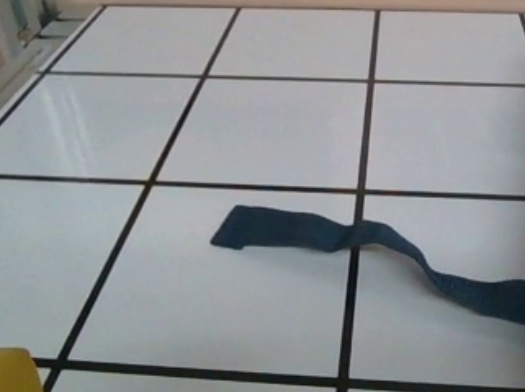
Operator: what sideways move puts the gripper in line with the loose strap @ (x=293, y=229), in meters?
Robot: 0.026 left
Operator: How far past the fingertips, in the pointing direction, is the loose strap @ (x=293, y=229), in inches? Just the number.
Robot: 6.5
